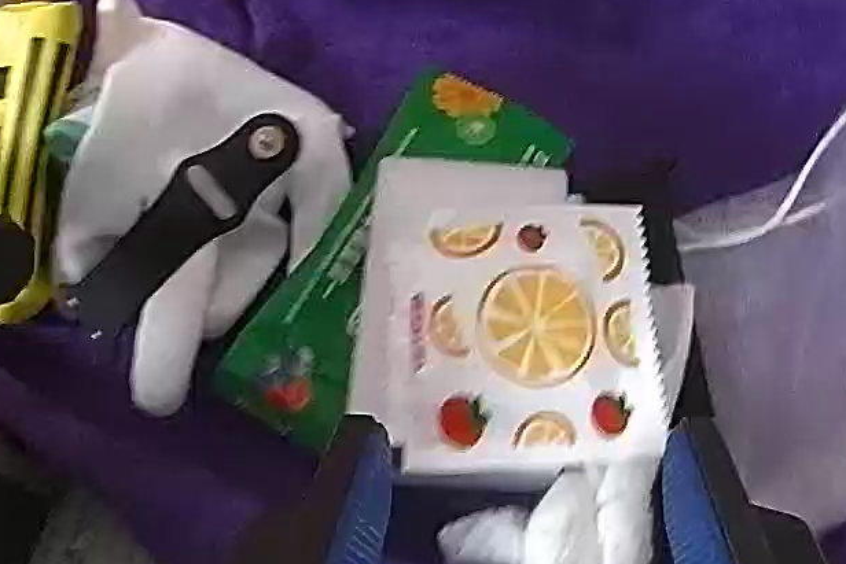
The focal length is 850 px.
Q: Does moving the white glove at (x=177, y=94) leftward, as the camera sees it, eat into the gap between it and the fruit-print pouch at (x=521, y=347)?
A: no
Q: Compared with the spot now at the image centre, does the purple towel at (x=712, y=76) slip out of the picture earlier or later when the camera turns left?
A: earlier
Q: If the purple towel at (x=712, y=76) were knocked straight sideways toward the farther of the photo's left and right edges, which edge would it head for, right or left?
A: left
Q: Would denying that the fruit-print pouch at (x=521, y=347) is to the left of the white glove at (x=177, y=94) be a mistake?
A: no
